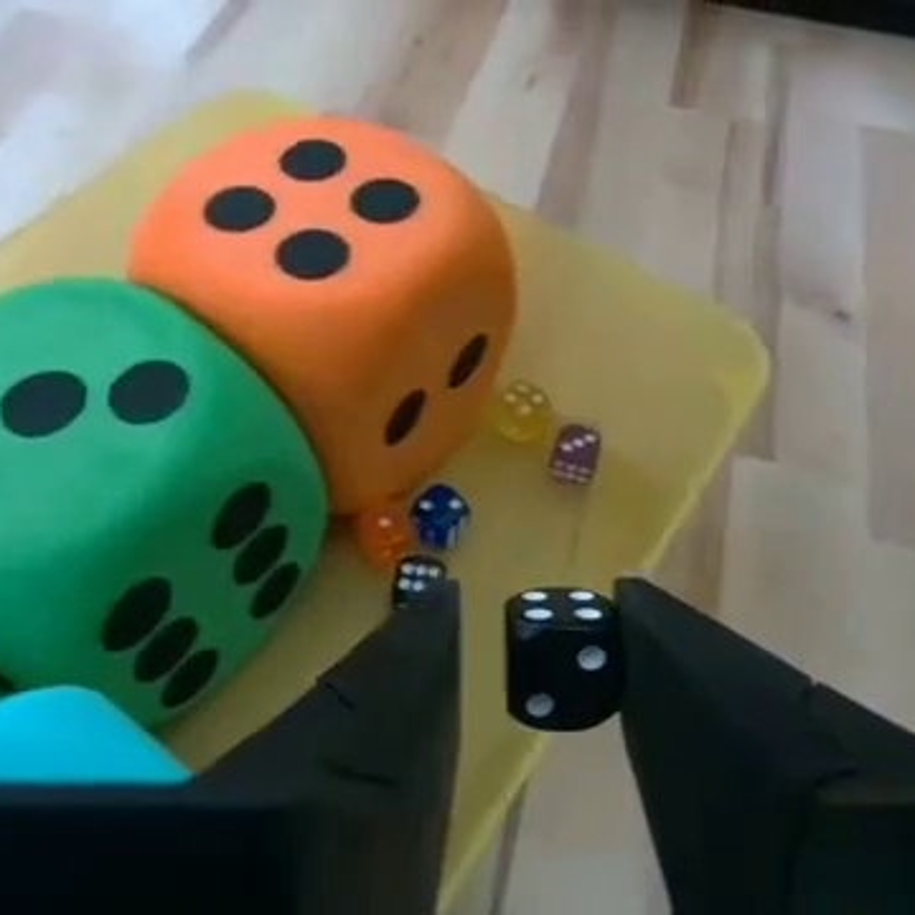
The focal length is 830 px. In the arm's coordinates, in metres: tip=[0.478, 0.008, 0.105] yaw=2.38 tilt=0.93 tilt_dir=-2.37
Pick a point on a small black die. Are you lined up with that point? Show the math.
Small black die: at (555, 654)
Where the gripper would land if lowered straight down: (543, 607)
Offset right in the image: about 0.000 m
Offset up in the image: about -0.008 m
Image right, in the arm's axes = (cos(yaw), sin(yaw)) = (cos(2.38), sin(2.38)) = (-0.724, 0.690)
Image up, in the arm's axes = (-sin(yaw), cos(yaw)) = (-0.690, -0.724)
Move = offset right * image right + offset up * image up = 0.000 * (-0.724, 0.690) + (-0.008) * (-0.690, -0.724) = (0.006, 0.006) m
Target = tip + move = (0.478, 0.008) + (0.006, 0.006) = (0.484, 0.014) m
Distance to move = sqrt(0.006^2 + 0.006^2) = 0.008 m
Lined up (within 0.02 m)? 0.008 < 0.02, so yes
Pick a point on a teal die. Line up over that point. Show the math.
Teal die: at (29, 745)
Where the gripper would land if lowered straight down: (543, 607)
Offset right in the image: about -0.077 m
Offset up in the image: about -0.011 m
Image right, in the arm's axes = (cos(yaw), sin(yaw)) = (cos(2.38), sin(2.38)) = (-0.724, 0.690)
Image up, in the arm's axes = (-sin(yaw), cos(yaw)) = (-0.690, -0.724)
Move = offset right * image right + offset up * image up = -0.077 * (-0.724, 0.690) + (-0.011) * (-0.690, -0.724) = (0.063, -0.045) m
Target = tip + move = (0.478, 0.008) + (0.063, -0.045) = (0.541, -0.037) m
Distance to move = sqrt(0.063^2 + (-0.045)^2) = 0.077 m
Lined up already (within 0.02 m)? 0.077 >= 0.02, so no
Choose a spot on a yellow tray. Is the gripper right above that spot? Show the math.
Yellow tray: at (667, 357)
Where the gripper would land if lowered straight down: (543, 607)
Offset right in the image: about 0.049 m
Offset up in the image: about 0.108 m
Image right, in the arm's axes = (cos(yaw), sin(yaw)) = (cos(2.38), sin(2.38)) = (-0.724, 0.690)
Image up, in the arm's axes = (-sin(yaw), cos(yaw)) = (-0.690, -0.724)
Move = offset right * image right + offset up * image up = 0.049 * (-0.724, 0.690) + 0.108 * (-0.690, -0.724) = (-0.110, -0.044) m
Target = tip + move = (0.478, 0.008) + (-0.110, -0.044) = (0.368, -0.036) m
Distance to move = sqrt((-0.110)^2 + (-0.044)^2) = 0.118 m
Lined up (within 0.02 m)? 0.118 >= 0.02, so no
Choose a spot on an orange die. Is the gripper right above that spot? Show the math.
Orange die: at (324, 255)
Where the gripper would land if lowered straight down: (543, 607)
Offset right in the image: about -0.042 m
Offset up in the image: about 0.102 m
Image right, in the arm's axes = (cos(yaw), sin(yaw)) = (cos(2.38), sin(2.38)) = (-0.724, 0.690)
Image up, in the arm's axes = (-sin(yaw), cos(yaw)) = (-0.690, -0.724)
Move = offset right * image right + offset up * image up = -0.042 * (-0.724, 0.690) + 0.102 * (-0.690, -0.724) = (-0.040, -0.103) m
Target = tip + move = (0.478, 0.008) + (-0.040, -0.103) = (0.438, -0.095) m
Distance to move = sqrt((-0.040)^2 + (-0.103)^2) = 0.110 m
Lined up (within 0.02 m)? 0.110 >= 0.02, so no
